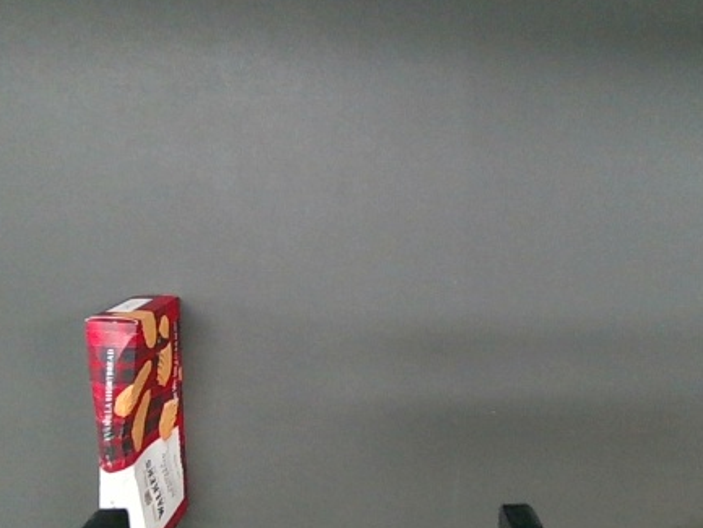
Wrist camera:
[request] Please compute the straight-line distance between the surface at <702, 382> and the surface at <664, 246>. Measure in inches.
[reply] 5.1
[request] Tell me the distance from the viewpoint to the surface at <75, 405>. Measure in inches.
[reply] 21.7
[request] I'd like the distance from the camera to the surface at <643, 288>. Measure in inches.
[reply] 21.5
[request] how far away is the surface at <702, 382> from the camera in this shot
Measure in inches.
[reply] 21.9
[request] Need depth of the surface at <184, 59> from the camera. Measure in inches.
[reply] 20.8
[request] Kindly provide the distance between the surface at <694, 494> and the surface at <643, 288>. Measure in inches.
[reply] 7.9
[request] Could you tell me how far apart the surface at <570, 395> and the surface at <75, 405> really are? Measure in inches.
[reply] 17.4
